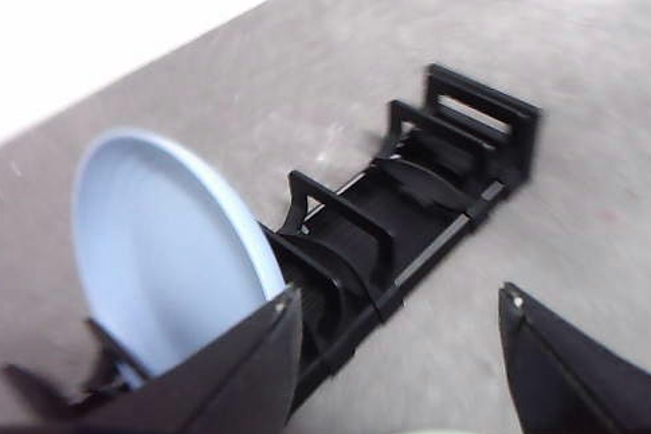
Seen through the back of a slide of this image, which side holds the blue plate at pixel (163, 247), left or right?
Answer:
right
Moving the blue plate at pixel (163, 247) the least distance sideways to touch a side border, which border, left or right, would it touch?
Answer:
left
